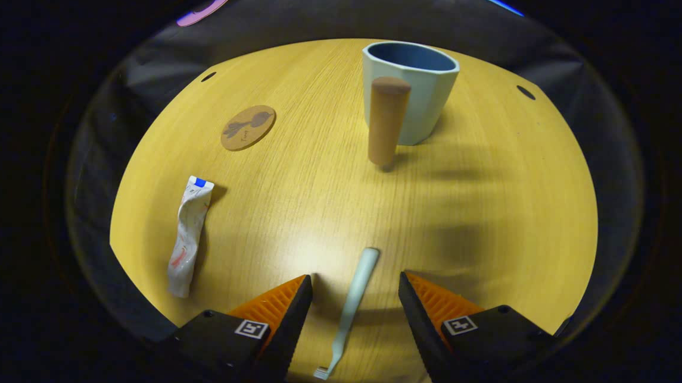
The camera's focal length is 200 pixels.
<question>Give a pixel on a pale green cup, and its distance along the optical axis in mm.</question>
<answer>(x=416, y=93), 114mm</answer>
<question>Where in the image can you see the wooden desktop?</question>
<answer>(x=498, y=206)</answer>
<question>Depth of the round brown coaster seen at (x=248, y=127) from the viewer, in mm? A rough figure will do.</question>
<answer>Around 215mm.</answer>
<question>The spot at (x=401, y=276) is how far from the pale green toothbrush seen at (x=352, y=308), in mm? A rough figure will do.</question>
<answer>Around 49mm.</answer>
